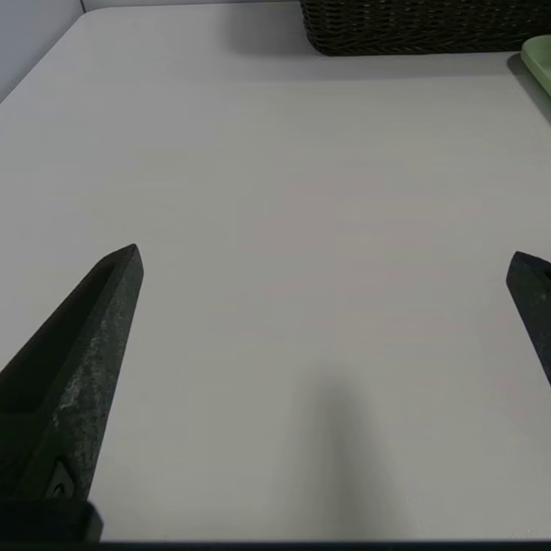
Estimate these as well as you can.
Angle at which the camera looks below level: 46 deg
